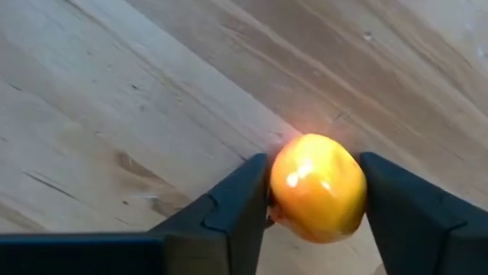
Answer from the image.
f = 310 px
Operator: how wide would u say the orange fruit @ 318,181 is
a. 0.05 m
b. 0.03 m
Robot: b
